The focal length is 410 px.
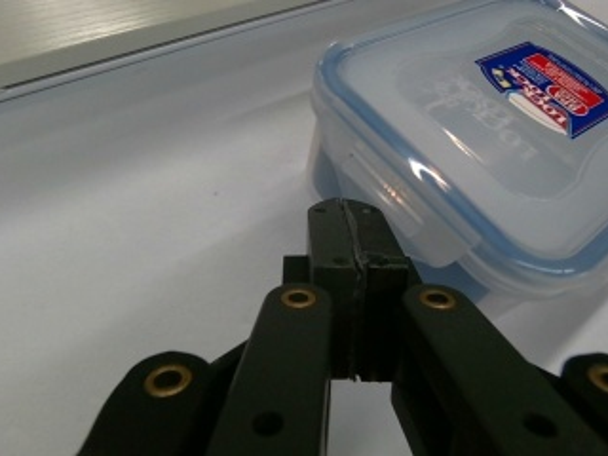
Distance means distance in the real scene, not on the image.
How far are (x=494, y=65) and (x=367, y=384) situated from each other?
0.342 feet

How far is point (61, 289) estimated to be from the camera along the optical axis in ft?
0.406

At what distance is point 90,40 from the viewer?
0.163 m

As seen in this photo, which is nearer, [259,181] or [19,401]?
[19,401]

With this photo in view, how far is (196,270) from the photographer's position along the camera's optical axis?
0.134 metres

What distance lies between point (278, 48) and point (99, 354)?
0.520 feet

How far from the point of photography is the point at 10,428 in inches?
4.07

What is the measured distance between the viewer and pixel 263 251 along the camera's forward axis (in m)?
0.142

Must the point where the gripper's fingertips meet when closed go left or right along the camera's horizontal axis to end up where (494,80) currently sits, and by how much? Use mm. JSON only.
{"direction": "right", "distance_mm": 49}

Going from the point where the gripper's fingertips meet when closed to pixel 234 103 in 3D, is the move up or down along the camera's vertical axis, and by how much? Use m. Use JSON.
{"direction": "up", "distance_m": 0.056}

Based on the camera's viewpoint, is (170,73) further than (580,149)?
Yes

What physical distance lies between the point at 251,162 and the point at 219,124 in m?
0.023

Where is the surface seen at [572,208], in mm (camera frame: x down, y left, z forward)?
(-5, -67, 103)

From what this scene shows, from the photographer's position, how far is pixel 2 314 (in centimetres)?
11.7

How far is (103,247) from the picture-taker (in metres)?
0.133

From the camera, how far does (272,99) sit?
0.600 feet

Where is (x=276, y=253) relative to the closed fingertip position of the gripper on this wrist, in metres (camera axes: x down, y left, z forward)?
(0.007, 0.018, 0.030)

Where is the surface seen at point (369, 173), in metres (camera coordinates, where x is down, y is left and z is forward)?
(-0.014, -0.017, 0.108)

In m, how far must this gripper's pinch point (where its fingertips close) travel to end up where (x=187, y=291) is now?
0.052

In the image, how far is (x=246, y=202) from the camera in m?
0.151

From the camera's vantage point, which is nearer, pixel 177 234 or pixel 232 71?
pixel 177 234

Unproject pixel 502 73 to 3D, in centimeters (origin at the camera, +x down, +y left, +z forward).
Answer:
(-4.8, -6.1, 12.7)

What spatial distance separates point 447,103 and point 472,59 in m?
0.024

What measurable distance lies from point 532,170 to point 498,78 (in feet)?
0.115

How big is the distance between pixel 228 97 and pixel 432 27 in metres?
0.087
